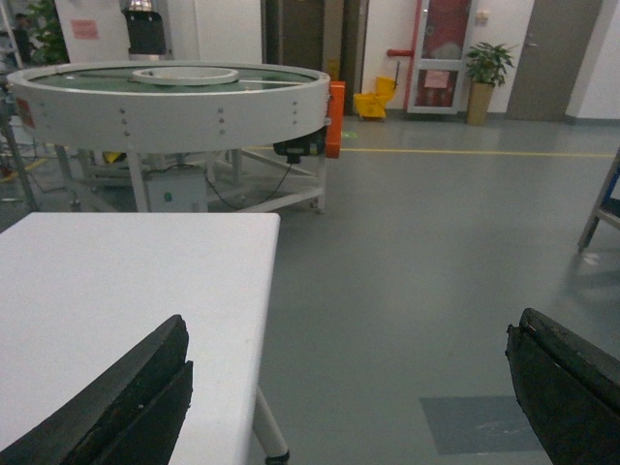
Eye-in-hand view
the spot at pixel (46, 302) distance from lens	52 cm.
the spot at pixel (172, 255)-the spot at pixel (51, 325) closer to camera	The spot at pixel (51, 325).
depth at the spot at pixel (512, 329)	11 cm.
farther item, the spot at pixel (188, 399) vs the spot at pixel (232, 300)	The spot at pixel (232, 300).
the spot at pixel (186, 373) depth	10 cm.
